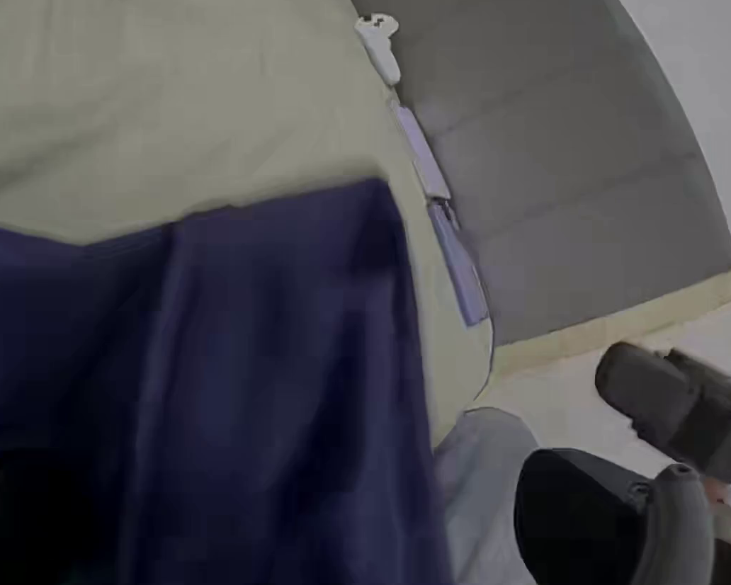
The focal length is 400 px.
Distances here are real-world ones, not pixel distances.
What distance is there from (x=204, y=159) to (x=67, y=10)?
0.12 meters

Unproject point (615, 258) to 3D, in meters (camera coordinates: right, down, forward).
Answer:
(0.335, -0.040, 0.476)

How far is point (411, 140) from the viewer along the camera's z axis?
1.675 feet

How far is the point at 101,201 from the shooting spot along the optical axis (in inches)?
5.65

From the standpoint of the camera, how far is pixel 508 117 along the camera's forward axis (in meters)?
0.51

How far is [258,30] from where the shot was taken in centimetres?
28.6

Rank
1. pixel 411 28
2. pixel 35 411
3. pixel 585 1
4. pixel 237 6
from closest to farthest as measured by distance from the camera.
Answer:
pixel 35 411 → pixel 237 6 → pixel 585 1 → pixel 411 28

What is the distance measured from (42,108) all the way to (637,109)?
1.986 feet

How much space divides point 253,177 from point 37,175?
5.27 inches

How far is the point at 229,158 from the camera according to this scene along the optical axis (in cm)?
22.0

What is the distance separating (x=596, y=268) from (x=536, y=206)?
116 millimetres

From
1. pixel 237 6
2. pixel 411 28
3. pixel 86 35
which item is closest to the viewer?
pixel 86 35

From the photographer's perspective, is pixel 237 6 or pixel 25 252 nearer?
pixel 25 252

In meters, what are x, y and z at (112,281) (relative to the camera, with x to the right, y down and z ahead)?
(-0.083, -0.003, 0.115)

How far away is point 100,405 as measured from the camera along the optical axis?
0.10 metres

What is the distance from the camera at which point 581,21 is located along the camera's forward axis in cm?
42.6

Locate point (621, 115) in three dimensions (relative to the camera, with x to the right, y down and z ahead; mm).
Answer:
(346, -221, 434)

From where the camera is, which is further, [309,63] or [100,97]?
[309,63]

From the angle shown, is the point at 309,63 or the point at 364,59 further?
the point at 364,59

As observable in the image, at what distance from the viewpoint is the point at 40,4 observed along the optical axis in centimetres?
12.0

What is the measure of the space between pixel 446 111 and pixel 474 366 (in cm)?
35.5

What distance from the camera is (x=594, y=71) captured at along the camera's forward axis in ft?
1.43

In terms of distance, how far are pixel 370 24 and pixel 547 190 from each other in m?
0.35
